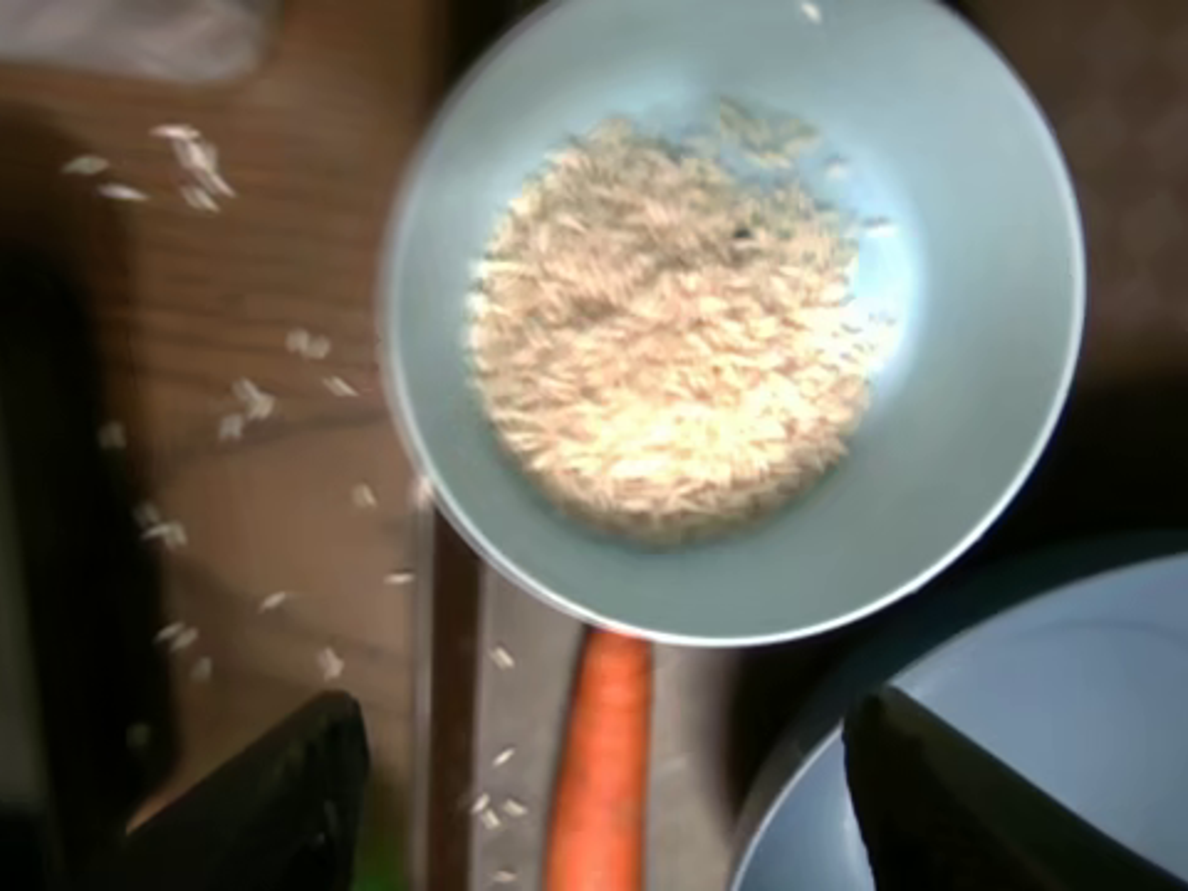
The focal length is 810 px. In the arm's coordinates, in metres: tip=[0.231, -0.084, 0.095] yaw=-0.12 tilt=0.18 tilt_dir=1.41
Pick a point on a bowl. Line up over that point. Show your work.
Bowl: pixel (879, 70)
Where the gripper would land: (600, 504)
Error right in the picture ≈ 0.047 m
Error up in the picture ≈ 0.084 m
Picture right, in the arm's axes = (cos(yaw), sin(yaw)) = (cos(-0.12), sin(-0.12)) = (0.993, -0.120)
Picture up, in the arm's axes = (-sin(yaw), cos(yaw)) = (0.120, 0.993)
Move = error right × picture right + error up × picture up = 0.047 × (0.993, -0.120) + 0.084 × (0.120, 0.993) = (0.057, 0.078) m
New position = tip + move = (0.231, -0.084) + (0.057, 0.078) = (0.288, -0.006) m
Distance to move = √(0.057² + 0.078²) = 0.097 m
Lined up to begin with (within 0.02 m)? 0.097 ≥ 0.02, so no
